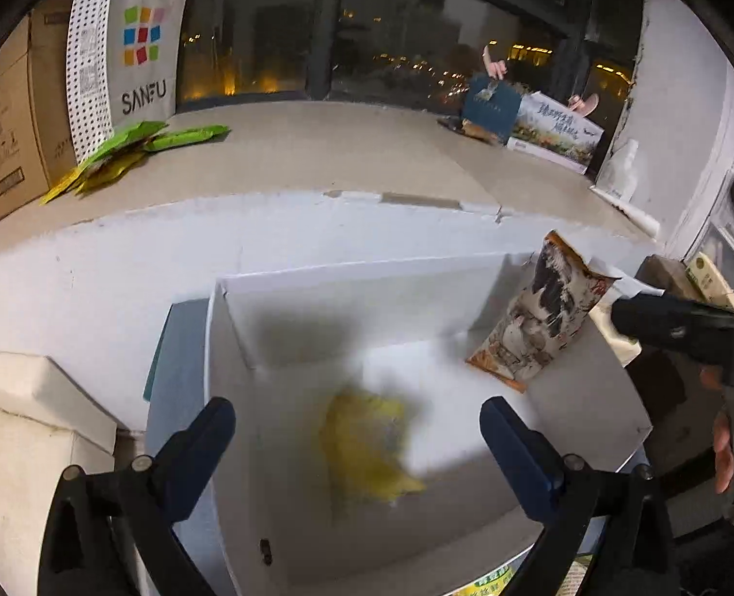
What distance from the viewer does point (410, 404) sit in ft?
0.845

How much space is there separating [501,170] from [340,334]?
0.364m

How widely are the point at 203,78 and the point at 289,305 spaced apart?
2.392ft

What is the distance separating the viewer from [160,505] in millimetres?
48

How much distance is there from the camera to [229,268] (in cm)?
29.1

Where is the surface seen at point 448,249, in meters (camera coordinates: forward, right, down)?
(0.327, 0.092, -0.055)

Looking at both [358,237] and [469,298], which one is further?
[358,237]

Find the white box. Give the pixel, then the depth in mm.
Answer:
[288,317], 221 mm

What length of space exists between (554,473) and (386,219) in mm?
261

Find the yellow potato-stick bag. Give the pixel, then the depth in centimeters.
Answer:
(370, 447), 22.2 centimeters

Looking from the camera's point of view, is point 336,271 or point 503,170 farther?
point 503,170

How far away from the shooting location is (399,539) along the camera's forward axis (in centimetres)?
17.0

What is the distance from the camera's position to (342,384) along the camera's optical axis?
262 millimetres

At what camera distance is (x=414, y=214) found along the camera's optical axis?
0.287 m

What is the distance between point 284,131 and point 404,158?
19.2cm

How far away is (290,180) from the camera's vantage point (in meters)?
0.270

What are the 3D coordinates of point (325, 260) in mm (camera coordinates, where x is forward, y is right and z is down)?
(309, -43, -39)

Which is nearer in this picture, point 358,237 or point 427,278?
point 427,278

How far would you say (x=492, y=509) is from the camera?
0.624 feet
